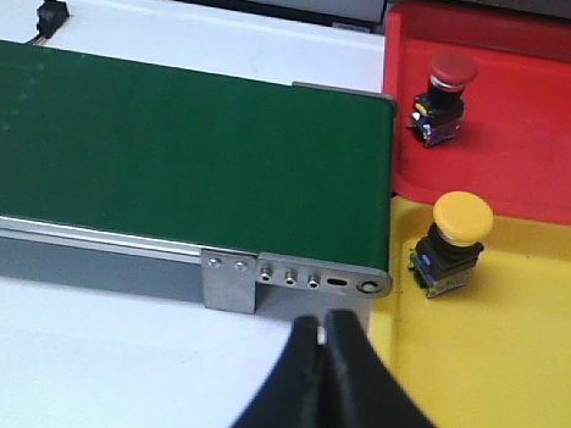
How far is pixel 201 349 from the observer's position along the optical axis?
0.389m

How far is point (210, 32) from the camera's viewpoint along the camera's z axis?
58.2 centimetres

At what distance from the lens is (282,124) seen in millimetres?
415

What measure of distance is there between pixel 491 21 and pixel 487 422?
378mm

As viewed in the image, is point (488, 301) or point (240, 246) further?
point (488, 301)

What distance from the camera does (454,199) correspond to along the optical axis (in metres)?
0.376

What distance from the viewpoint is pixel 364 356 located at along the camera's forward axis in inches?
3.69

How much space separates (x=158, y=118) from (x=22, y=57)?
4.40 inches

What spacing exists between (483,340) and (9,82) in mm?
365

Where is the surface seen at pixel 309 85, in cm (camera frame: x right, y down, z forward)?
(1.8, -9.4, 43.9)

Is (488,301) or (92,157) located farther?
(488,301)

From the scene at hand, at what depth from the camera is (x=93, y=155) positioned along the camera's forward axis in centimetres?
38.7

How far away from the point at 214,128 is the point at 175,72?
0.203 feet

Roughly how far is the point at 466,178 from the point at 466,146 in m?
0.037

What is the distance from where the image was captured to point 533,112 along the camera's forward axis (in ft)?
1.771

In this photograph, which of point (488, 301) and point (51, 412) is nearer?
point (51, 412)

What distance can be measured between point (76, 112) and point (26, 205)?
0.258 feet

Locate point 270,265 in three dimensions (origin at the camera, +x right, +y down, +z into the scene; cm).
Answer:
(-0.9, 3.0, 35.4)

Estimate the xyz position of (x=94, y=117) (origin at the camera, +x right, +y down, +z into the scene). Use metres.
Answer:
(-0.126, -0.064, 0.406)

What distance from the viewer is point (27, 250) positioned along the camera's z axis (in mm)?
425

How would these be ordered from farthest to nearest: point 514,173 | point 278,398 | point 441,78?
point 514,173 → point 441,78 → point 278,398

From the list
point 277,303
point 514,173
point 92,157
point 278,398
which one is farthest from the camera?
point 514,173

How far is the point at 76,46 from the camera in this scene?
1.819ft
